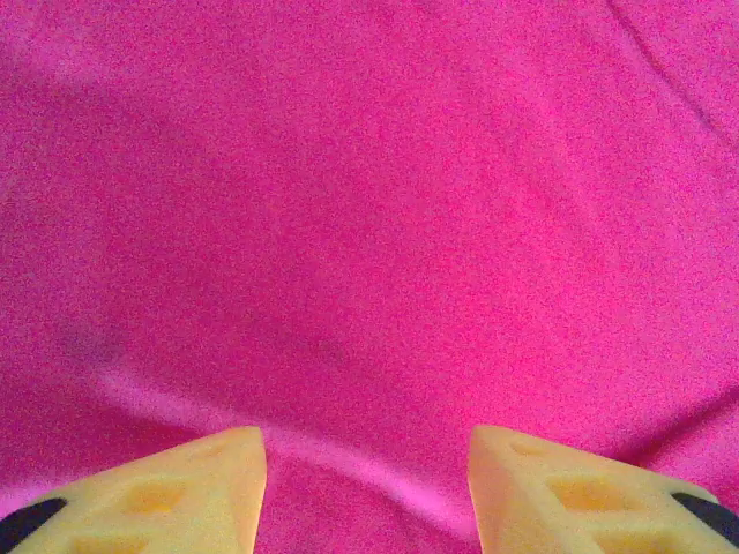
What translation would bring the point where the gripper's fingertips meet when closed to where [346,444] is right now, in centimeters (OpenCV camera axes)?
(-0.5, 1.1, 3.3)

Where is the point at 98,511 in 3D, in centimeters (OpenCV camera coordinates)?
(-3.6, 3.2, 6.1)

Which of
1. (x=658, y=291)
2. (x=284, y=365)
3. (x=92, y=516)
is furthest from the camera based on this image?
(x=658, y=291)

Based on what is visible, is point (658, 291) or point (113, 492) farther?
point (658, 291)

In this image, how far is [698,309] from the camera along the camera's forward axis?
0.171 m

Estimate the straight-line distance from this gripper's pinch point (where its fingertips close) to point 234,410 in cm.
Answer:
3.7

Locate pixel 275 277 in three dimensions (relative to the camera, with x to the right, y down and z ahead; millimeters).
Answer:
(-21, 0, 107)

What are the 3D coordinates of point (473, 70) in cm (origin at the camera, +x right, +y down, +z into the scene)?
(2.8, -5.2, 11.3)

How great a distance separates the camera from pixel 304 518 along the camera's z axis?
12.6 cm

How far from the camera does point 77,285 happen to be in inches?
3.64

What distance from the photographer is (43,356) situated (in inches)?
3.66

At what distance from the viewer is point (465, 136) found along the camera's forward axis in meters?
0.117

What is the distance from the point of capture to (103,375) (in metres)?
0.098

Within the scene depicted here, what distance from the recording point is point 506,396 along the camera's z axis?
0.144 metres

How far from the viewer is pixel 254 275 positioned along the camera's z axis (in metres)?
0.105

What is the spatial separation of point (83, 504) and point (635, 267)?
0.534 feet

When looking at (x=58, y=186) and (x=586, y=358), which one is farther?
(x=586, y=358)

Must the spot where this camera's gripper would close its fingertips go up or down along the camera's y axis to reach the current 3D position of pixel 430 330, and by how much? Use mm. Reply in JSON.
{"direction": "up", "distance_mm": 21}

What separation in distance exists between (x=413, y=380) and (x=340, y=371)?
23 mm

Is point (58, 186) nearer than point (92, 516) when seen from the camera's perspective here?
No

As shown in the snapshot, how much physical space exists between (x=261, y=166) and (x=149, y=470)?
63mm

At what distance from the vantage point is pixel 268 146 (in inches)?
3.92

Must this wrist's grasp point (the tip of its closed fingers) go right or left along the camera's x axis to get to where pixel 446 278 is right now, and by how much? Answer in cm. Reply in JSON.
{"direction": "right", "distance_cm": 2.2}

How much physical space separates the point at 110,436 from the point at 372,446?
0.067 metres

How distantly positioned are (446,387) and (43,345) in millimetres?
101

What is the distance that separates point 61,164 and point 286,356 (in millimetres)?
63

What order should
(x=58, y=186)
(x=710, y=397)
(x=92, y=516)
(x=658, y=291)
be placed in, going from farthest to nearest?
(x=710, y=397)
(x=658, y=291)
(x=58, y=186)
(x=92, y=516)
